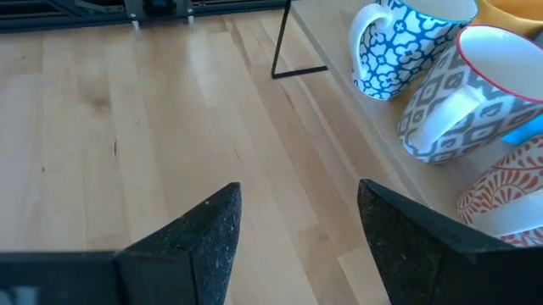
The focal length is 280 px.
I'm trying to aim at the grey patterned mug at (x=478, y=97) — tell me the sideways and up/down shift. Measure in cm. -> Right 13.5 cm; up 2.5 cm.
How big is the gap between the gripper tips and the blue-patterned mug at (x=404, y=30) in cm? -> About 20.4 cm.
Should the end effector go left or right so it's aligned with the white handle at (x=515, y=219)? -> Right.
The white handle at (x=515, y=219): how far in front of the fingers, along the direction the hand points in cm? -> About 6.3 cm.
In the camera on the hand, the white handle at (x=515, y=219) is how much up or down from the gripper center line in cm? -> Down 5.2 cm.
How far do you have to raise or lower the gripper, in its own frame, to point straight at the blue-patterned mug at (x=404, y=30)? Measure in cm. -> Up 7.3 cm.
